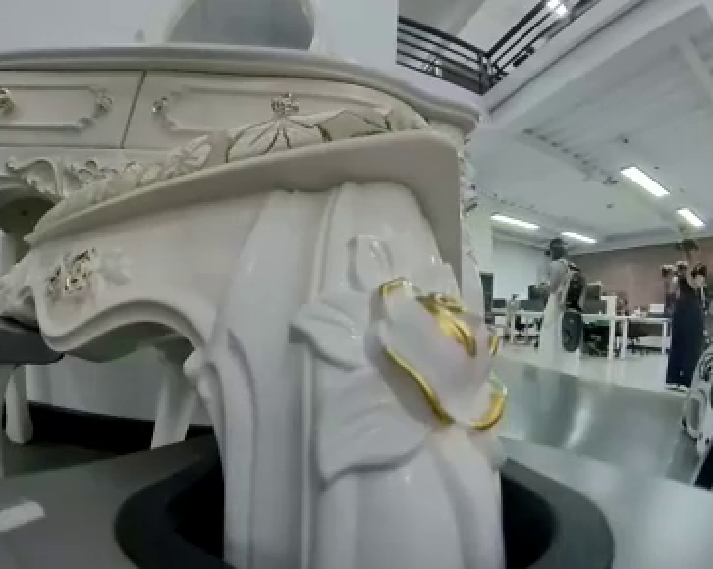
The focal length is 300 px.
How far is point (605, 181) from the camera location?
323.7 centimetres

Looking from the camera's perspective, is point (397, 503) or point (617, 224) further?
point (617, 224)

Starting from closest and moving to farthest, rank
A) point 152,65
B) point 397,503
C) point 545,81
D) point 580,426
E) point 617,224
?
point 397,503, point 152,65, point 580,426, point 545,81, point 617,224

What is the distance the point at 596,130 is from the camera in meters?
2.481

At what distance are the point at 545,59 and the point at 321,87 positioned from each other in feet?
9.562

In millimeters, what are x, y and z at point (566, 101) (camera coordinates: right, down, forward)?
(1902, -1667, 2078)

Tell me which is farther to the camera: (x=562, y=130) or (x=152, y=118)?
(x=562, y=130)

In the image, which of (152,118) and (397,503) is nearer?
(397,503)

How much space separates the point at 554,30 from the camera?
2.030 metres

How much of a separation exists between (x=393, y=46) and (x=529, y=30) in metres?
2.924

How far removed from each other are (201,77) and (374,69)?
0.729 feet

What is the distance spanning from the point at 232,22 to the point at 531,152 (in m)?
3.446

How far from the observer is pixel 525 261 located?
4.474m

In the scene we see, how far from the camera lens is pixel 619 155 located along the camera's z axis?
2788mm

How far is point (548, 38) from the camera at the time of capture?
2.112 meters

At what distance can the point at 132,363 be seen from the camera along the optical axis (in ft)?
2.034

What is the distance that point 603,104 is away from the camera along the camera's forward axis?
6.692 ft

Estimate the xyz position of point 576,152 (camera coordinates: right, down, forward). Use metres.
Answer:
(2.753, -1.660, 3.003)

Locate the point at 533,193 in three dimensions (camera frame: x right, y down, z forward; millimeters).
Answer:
(2754, -1423, 4089)

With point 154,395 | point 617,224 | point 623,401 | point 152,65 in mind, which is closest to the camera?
point 152,65

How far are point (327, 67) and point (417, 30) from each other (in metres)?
3.606

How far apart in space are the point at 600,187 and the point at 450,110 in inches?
182.72

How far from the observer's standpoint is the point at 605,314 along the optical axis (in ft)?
12.482
